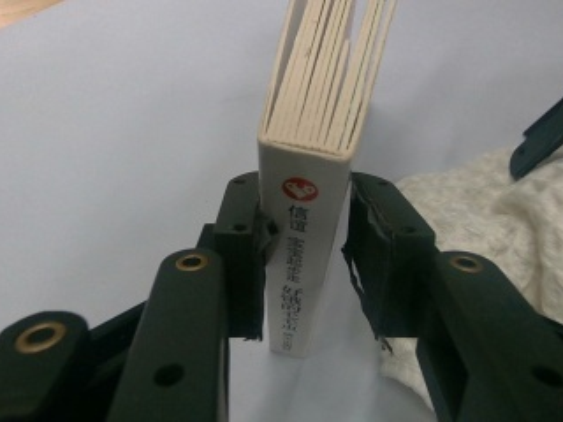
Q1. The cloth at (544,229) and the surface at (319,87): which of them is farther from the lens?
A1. cloth at (544,229)

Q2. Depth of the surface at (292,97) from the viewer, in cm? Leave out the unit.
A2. 7.7

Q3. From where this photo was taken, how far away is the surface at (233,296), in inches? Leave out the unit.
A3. 3.3

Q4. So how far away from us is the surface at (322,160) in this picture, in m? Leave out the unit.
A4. 0.075

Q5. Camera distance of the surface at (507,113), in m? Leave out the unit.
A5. 0.259

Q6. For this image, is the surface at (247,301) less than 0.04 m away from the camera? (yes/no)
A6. No

